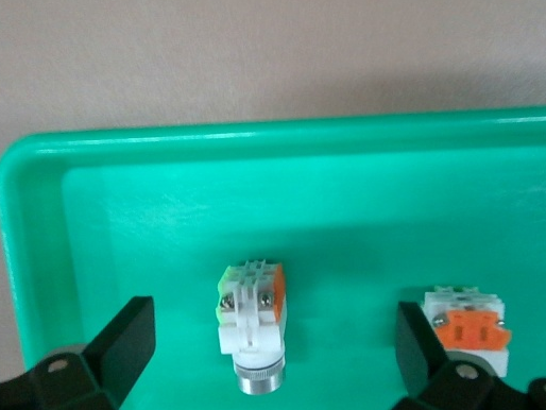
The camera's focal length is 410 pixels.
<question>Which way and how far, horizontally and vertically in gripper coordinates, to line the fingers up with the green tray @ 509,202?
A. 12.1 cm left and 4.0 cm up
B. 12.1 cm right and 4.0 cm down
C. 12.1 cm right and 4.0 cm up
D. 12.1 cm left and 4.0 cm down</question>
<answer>C</answer>
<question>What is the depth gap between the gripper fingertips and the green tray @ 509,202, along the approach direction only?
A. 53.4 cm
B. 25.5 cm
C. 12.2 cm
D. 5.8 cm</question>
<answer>D</answer>
